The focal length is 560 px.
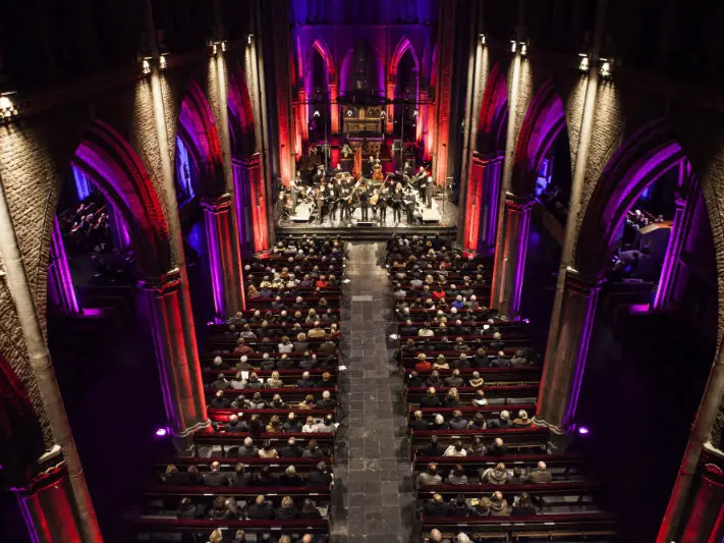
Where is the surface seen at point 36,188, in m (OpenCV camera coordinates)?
(-4.12, -1.04, 7.11)

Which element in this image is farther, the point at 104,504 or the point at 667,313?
the point at 667,313

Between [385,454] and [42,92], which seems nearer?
[42,92]

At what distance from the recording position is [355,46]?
112 ft

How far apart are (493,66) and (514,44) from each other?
116 inches

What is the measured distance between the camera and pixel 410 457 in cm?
1234

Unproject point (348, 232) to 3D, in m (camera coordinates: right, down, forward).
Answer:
(-0.58, -1.69, 24.47)

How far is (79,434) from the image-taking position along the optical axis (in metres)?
13.1

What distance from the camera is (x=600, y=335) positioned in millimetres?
17424

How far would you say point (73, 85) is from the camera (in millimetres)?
7779

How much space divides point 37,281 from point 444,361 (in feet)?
33.2

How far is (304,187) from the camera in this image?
26805 mm

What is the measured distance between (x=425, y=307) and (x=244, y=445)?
7622mm

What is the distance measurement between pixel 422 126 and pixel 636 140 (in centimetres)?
2522

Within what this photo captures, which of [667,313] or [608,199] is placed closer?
[608,199]

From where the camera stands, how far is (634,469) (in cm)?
1208

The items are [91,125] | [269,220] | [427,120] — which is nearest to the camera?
[91,125]

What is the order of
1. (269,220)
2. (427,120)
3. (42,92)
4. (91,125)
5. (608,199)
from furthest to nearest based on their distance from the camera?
(427,120) → (269,220) → (608,199) → (91,125) → (42,92)

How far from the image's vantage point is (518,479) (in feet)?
36.3

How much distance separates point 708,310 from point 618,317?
2.47 meters

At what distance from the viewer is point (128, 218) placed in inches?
438

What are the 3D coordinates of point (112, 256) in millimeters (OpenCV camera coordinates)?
(-9350, -573, 21046)

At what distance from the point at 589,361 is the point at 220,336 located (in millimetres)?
10748
